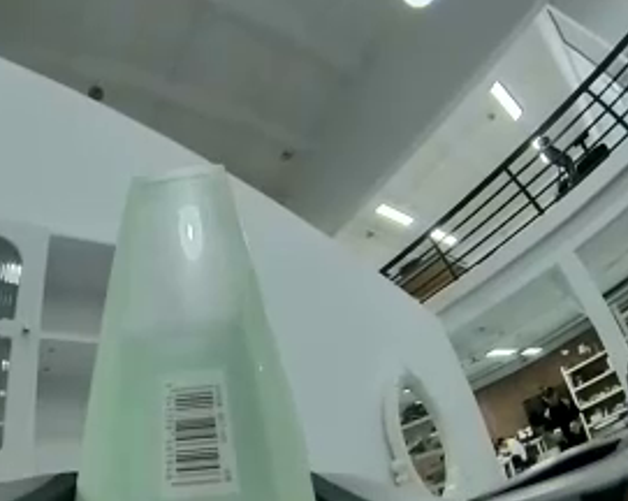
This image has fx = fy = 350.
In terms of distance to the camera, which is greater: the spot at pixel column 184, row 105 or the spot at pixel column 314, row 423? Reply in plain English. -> That would be the spot at pixel column 184, row 105.
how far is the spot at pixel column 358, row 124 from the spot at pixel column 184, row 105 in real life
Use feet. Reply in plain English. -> Roughly 8.2 ft.
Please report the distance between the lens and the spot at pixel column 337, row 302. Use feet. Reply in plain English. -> Depth: 6.3 ft.
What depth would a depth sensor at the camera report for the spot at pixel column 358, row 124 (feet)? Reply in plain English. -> Its depth is about 17.5 ft.
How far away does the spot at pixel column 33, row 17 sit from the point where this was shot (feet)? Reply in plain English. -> About 9.1 ft.
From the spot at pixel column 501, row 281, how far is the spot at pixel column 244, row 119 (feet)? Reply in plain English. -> My estimate is 12.8 ft.
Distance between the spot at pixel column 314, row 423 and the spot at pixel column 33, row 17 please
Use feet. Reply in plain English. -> 15.5 ft or so.
